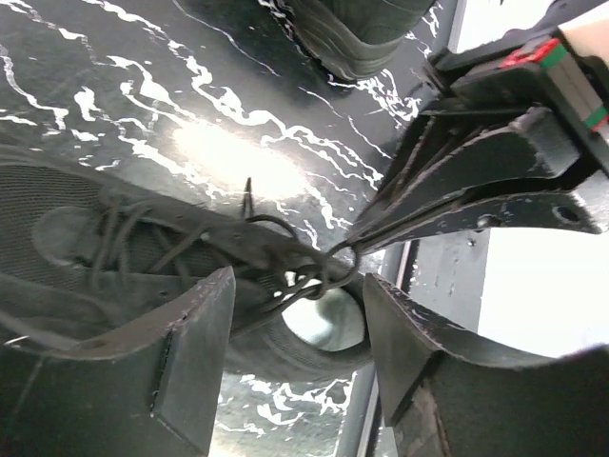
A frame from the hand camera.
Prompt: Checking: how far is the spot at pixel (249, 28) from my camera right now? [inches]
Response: I'd estimate 13.2 in.

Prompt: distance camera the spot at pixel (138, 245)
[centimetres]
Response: About 18.2 cm.

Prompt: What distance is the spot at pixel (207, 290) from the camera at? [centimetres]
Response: It's about 11.5 cm away.

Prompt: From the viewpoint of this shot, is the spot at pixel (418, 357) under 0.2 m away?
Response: Yes.

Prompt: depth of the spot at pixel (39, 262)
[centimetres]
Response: Looks like 17.1 cm.

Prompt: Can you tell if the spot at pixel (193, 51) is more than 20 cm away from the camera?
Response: Yes.

